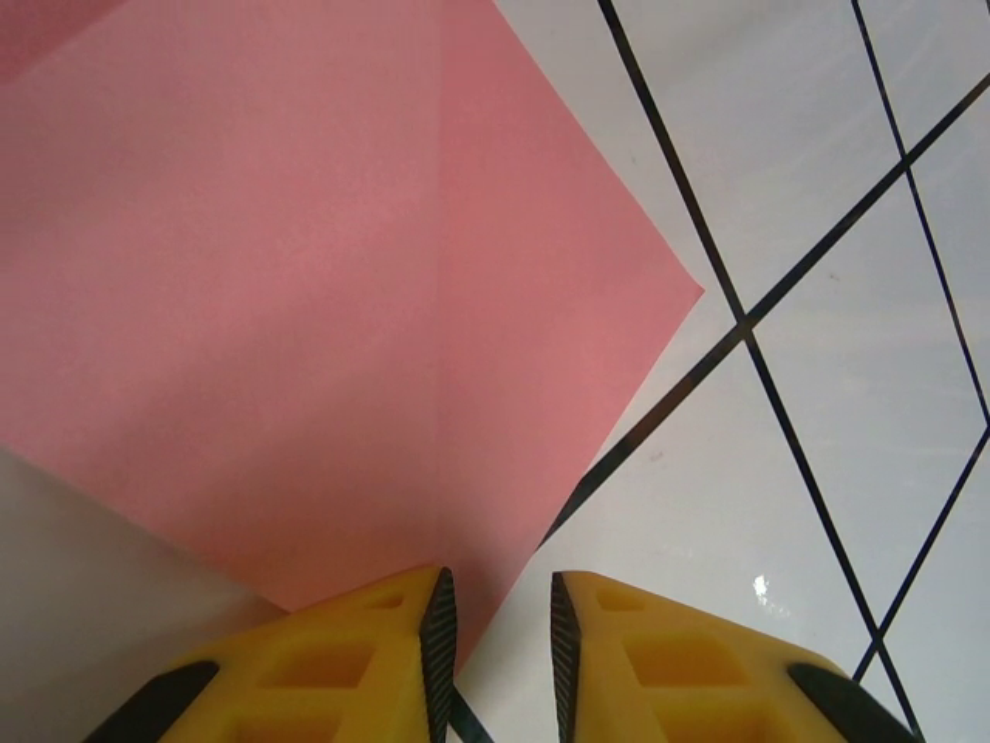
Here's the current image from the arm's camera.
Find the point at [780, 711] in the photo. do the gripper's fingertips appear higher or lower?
higher

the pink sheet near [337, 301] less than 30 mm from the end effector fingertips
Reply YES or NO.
NO

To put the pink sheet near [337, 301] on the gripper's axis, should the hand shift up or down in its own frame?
up

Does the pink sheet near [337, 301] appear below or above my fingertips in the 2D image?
above

